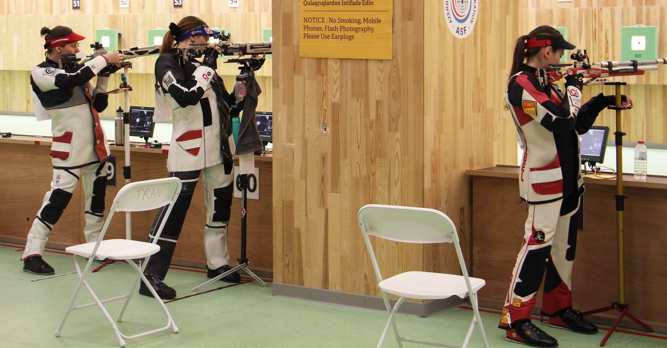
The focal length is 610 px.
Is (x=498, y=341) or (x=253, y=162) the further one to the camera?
(x=253, y=162)

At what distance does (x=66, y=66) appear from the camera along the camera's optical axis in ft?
15.1

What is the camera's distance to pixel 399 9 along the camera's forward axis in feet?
11.3

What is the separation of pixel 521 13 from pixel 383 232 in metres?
6.56

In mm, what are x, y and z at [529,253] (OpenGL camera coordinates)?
(1008, -408, -3125)

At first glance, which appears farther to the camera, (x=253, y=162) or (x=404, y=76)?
(x=253, y=162)

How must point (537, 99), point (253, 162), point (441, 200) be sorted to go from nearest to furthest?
point (537, 99)
point (441, 200)
point (253, 162)

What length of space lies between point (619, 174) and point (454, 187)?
0.93 metres

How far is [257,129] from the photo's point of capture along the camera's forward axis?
4215 mm

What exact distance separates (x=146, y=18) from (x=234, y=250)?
6.06 meters

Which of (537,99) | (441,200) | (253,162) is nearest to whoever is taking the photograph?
(537,99)

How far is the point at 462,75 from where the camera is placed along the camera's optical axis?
375 centimetres

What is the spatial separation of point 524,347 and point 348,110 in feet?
5.34

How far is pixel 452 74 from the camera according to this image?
12.0ft

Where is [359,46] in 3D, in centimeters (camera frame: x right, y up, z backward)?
(15, 74, -354)

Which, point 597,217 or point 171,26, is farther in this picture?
point 171,26

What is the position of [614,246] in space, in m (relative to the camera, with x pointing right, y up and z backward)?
(1.56, -0.40, -3.37)

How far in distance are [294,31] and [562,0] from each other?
5569 mm

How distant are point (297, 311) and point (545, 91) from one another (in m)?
1.89

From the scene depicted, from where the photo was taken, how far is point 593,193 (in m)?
3.44

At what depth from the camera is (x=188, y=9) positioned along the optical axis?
9672 millimetres

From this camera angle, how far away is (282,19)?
379 centimetres

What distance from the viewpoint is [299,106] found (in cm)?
379
